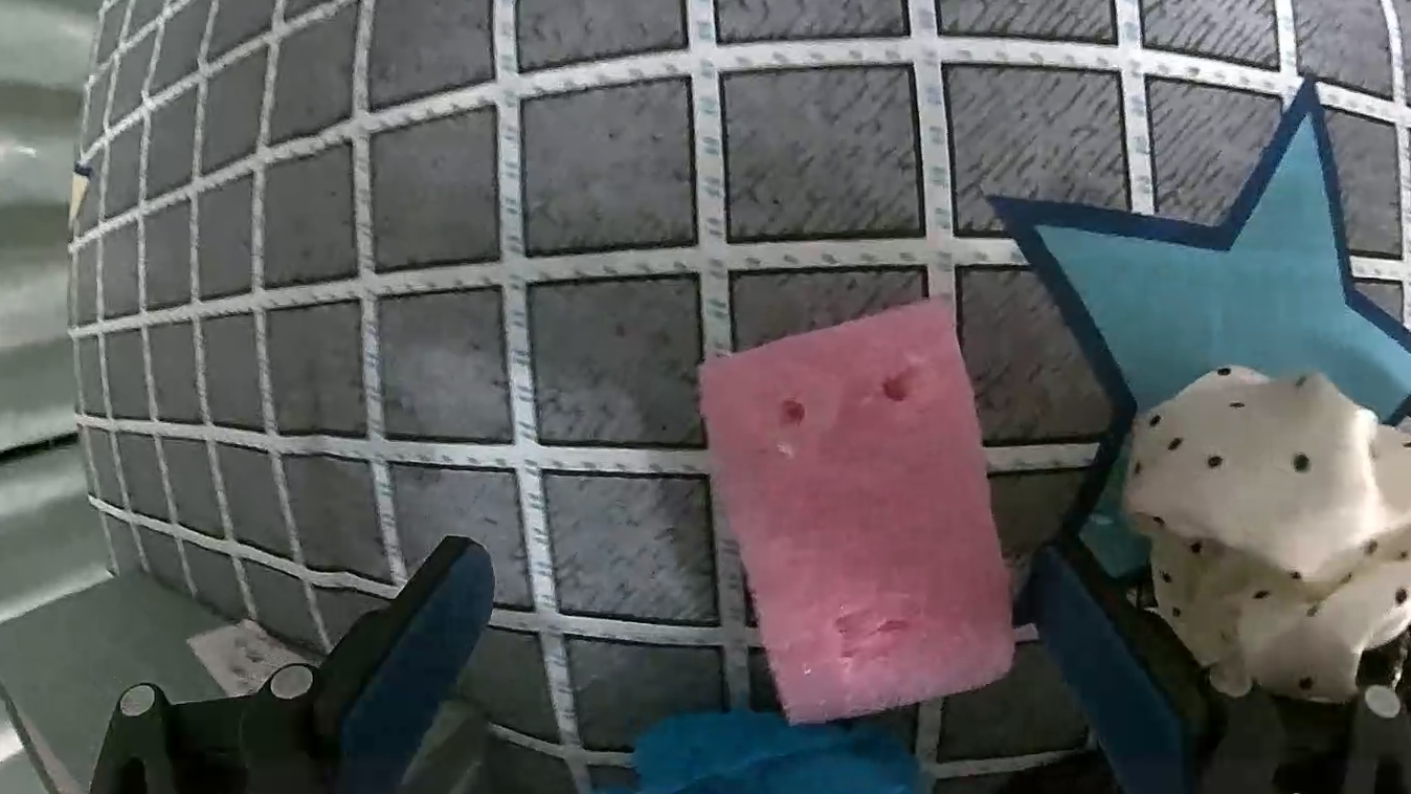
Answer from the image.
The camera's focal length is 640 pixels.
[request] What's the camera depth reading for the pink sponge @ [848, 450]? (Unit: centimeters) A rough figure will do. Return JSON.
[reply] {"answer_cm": 9}
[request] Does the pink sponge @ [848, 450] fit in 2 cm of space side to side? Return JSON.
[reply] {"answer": false}
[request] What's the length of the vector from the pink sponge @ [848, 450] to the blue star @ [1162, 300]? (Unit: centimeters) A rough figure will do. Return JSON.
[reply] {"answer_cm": 6}
